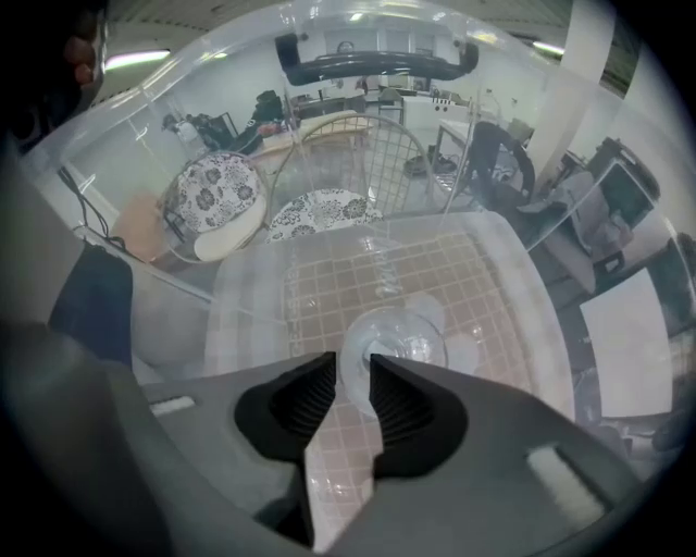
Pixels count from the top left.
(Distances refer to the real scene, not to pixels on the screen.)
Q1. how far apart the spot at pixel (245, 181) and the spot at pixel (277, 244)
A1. ~62.1 centimetres

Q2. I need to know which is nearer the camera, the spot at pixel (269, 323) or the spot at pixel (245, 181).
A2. the spot at pixel (269, 323)

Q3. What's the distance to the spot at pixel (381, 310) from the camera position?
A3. ~22.3 centimetres

